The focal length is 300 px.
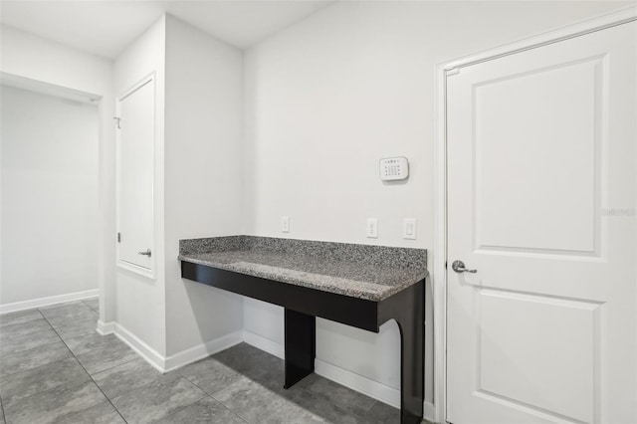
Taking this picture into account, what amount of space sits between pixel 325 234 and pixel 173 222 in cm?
120

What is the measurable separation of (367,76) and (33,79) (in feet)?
9.19

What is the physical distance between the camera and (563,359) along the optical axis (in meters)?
1.40

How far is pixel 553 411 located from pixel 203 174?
8.77 feet

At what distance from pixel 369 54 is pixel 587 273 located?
168 cm

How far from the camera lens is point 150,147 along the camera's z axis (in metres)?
2.46

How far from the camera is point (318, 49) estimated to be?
2.28m

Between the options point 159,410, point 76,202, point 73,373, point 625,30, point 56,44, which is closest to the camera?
point 625,30

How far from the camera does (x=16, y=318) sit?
11.1ft

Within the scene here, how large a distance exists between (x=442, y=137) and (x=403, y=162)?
0.25 meters

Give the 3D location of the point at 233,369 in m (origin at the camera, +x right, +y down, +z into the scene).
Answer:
(-0.65, 1.21, 2.33)

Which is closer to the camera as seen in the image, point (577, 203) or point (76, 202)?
point (577, 203)

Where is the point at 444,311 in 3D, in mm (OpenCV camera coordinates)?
(705, 555, 1705)

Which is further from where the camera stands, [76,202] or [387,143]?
[76,202]

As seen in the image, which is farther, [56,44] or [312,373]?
[56,44]

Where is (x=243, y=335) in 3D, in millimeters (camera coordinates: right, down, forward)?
(-701, 1155, 2838)

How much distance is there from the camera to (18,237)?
3.69 meters

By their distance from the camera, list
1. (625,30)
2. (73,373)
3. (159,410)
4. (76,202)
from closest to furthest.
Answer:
1. (625,30)
2. (159,410)
3. (73,373)
4. (76,202)

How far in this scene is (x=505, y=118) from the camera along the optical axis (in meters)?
1.53

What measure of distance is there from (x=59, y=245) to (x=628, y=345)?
541cm

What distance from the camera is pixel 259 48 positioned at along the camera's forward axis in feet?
8.90

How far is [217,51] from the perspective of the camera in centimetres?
265

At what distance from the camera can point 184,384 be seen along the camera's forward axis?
213 cm
